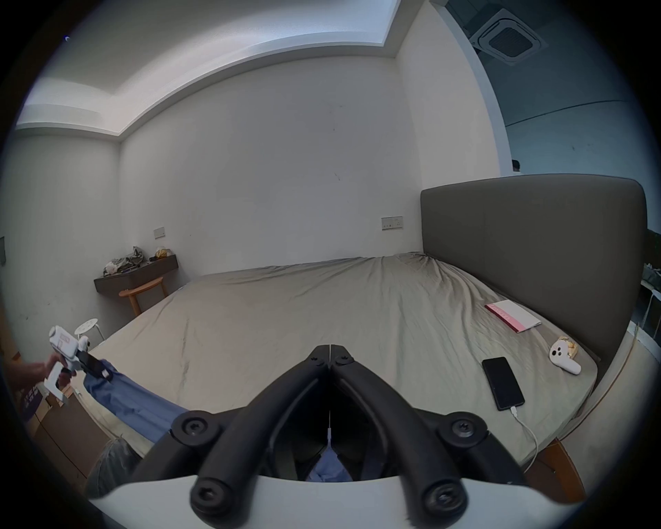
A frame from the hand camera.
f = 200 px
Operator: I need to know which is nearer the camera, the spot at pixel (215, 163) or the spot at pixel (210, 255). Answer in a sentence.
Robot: The spot at pixel (215, 163) is closer.
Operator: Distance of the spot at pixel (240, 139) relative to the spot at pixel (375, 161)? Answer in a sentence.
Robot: That's roughly 110 cm.
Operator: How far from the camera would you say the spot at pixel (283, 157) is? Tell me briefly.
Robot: Approximately 133 cm.
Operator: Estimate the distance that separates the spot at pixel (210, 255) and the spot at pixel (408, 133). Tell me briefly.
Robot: Looks like 197 cm.
